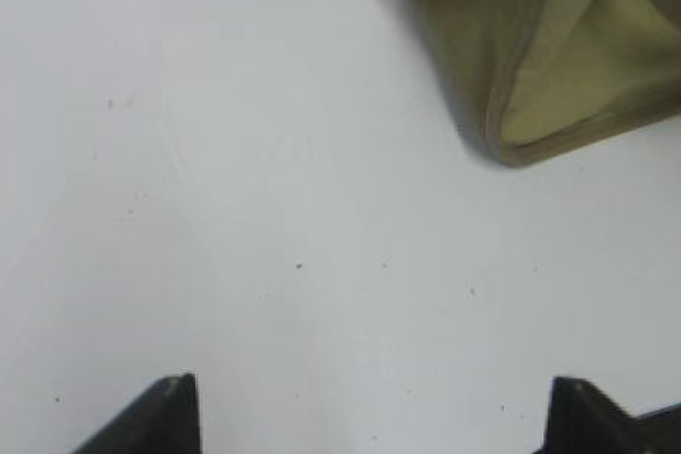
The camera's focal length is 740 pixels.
Straight-line range from the fingertips to the bag at pixel (586, 15): 27.3 cm.
